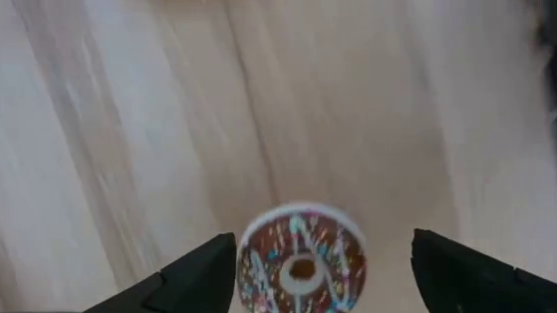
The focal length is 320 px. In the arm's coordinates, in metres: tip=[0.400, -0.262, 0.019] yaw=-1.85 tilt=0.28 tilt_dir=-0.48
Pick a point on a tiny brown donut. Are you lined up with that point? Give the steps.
Tiny brown donut: at (301, 275)
Spot straight below the gripper: (320, 237)
Error right in the picture ≈ -0.007 m
Error up in the picture ≈ -0.016 m
Picture right, in the arm's axes = (cos(yaw), sin(yaw)) = (cos(-1.85), sin(-1.85)) = (-0.276, -0.961)
Picture up, in the arm's axes = (-sin(yaw), cos(yaw)) = (0.961, -0.276)
Move = error right × picture right + error up × picture up = -0.007 × (-0.276, -0.961) + (-0.016) × (0.961, -0.276) = (-0.013, 0.011) m
Goal = tip + move = (0.400, -0.262) + (-0.013, 0.011) = (0.387, -0.251) m
Length of the move = √((-0.013)² + 0.011²) = 0.017 m
Lined up (within 0.02 m)? 0.017 < 0.02, so yes
